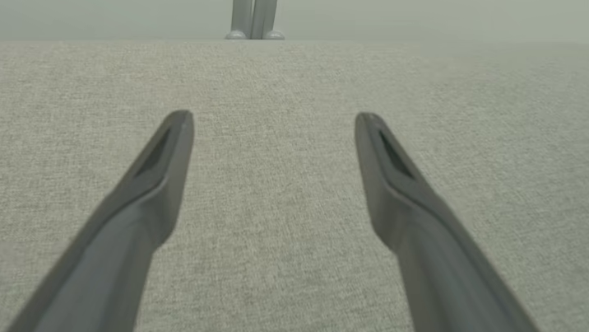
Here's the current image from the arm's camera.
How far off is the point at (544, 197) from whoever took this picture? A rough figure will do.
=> 25 centimetres
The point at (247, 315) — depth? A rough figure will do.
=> 17 centimetres
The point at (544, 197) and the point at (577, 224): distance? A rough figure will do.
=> 2 centimetres
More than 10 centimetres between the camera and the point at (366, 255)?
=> yes
